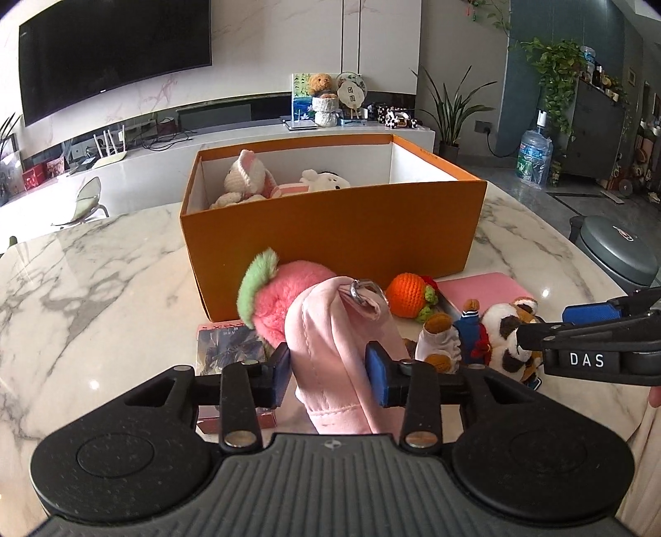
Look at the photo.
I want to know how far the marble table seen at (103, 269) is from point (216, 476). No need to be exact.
42 cm

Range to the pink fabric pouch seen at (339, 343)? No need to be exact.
14 cm

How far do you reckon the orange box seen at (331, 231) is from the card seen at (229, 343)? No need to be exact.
12 cm

